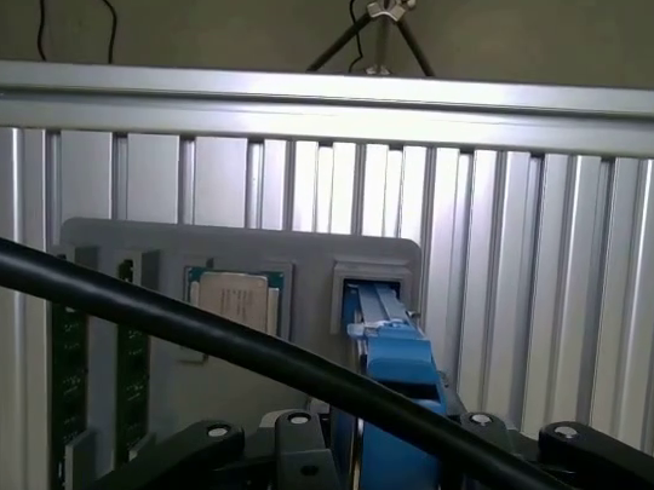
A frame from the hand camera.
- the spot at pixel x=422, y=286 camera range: 27.1 cm
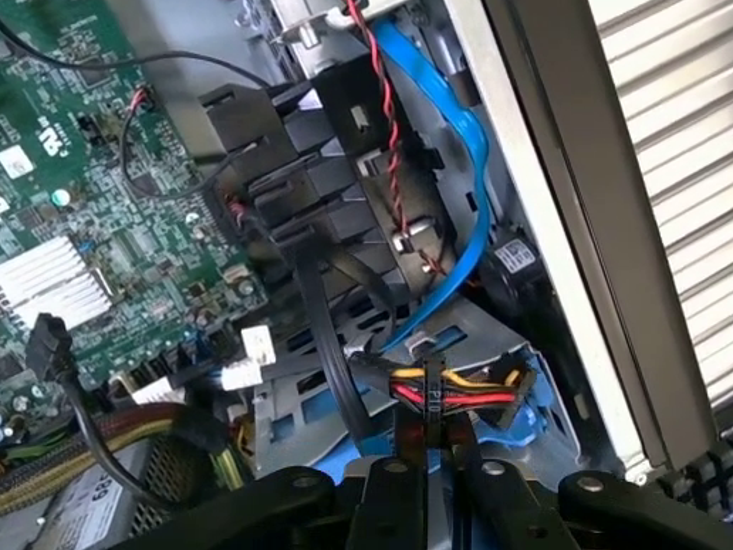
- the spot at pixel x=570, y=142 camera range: 17.6 cm
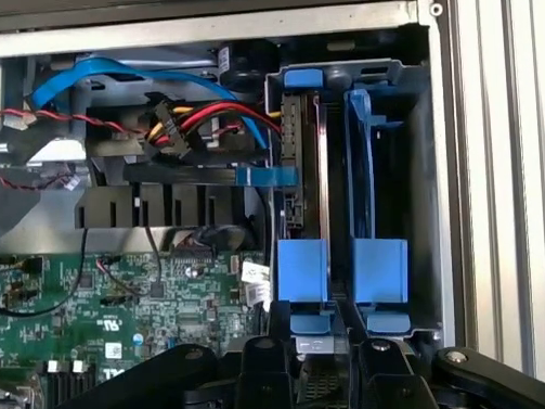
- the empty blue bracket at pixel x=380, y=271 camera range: 17.8 cm
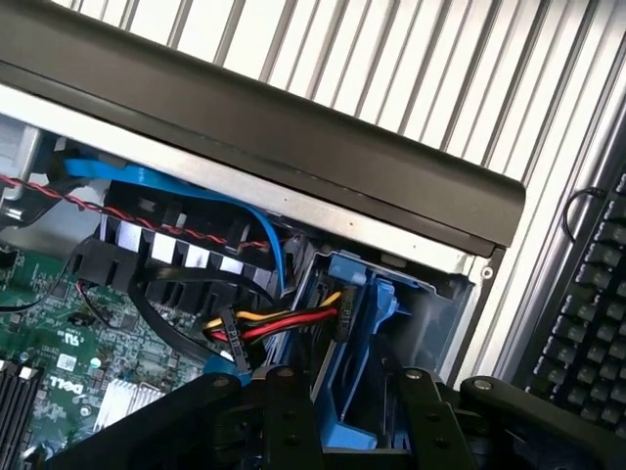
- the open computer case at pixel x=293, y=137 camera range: 15.4 cm
